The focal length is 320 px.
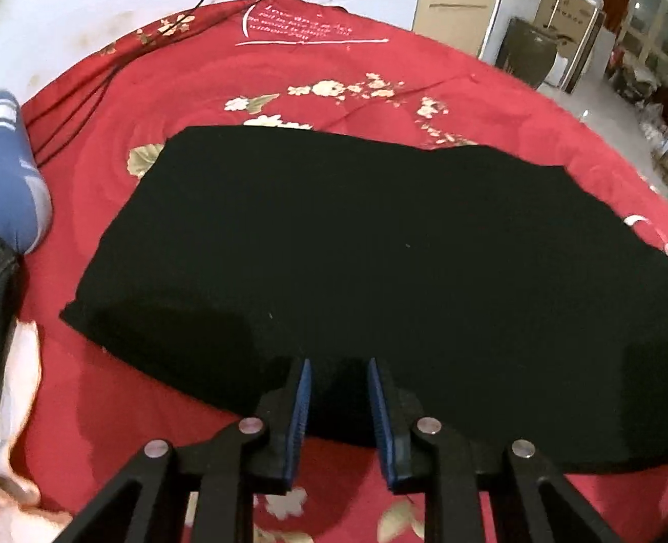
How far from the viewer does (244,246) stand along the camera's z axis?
0.547 ft

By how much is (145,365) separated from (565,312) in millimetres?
245

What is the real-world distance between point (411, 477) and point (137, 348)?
143 millimetres

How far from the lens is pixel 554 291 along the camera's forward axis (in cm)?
16.4

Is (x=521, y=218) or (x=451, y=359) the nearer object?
(x=451, y=359)

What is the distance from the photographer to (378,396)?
93 millimetres

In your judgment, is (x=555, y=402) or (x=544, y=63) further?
(x=544, y=63)

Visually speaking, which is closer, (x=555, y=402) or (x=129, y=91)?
(x=555, y=402)

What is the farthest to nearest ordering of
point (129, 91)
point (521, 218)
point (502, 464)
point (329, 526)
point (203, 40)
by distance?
1. point (203, 40)
2. point (129, 91)
3. point (521, 218)
4. point (329, 526)
5. point (502, 464)

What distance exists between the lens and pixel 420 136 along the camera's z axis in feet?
0.754

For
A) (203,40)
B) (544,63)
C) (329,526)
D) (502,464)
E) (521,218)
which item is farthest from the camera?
(544,63)

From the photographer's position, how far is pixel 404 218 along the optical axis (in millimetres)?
182

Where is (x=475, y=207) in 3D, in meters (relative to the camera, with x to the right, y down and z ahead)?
(0.092, -0.043, 0.189)

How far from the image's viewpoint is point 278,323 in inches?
5.80

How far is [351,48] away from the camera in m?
0.309

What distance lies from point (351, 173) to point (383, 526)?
200mm

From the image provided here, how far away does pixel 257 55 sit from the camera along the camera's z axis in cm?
28.7

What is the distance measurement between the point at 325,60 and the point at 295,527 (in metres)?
0.389

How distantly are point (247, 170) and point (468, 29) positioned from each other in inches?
56.24

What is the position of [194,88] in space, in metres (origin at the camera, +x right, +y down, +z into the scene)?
(-0.137, -0.182, 0.251)

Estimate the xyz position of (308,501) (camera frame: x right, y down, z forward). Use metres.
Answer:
(-0.012, 0.103, 0.114)

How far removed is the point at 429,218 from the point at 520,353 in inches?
3.72

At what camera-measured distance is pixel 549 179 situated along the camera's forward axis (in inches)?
8.09
